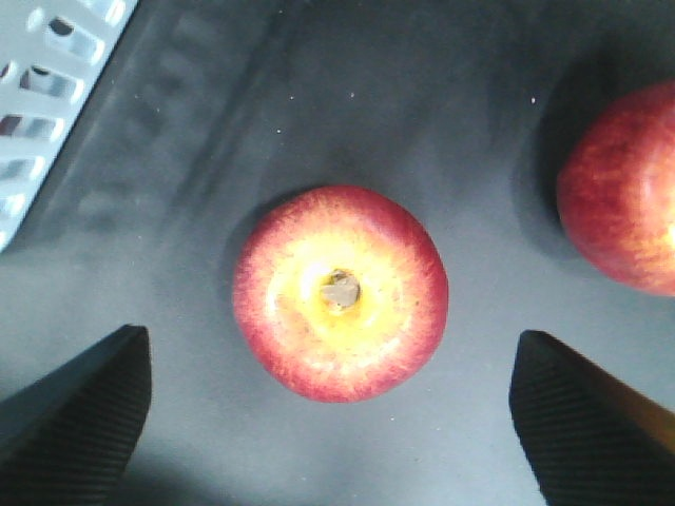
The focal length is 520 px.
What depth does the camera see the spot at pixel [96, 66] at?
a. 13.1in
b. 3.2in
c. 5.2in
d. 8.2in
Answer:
d
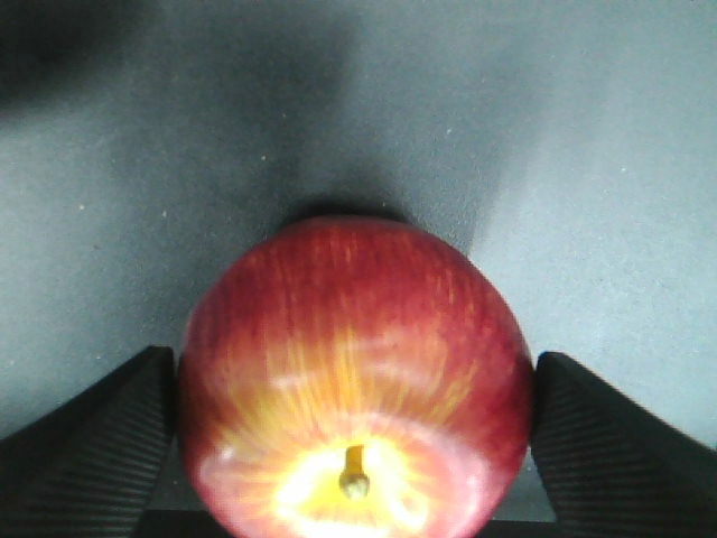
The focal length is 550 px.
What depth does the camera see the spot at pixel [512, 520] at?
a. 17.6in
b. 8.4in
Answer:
b
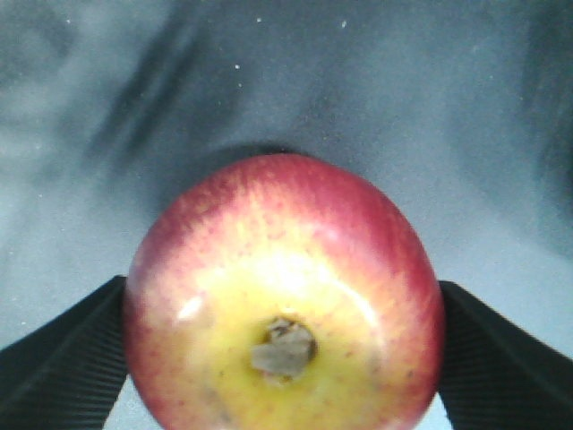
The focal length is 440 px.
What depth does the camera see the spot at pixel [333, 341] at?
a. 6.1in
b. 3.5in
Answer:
b
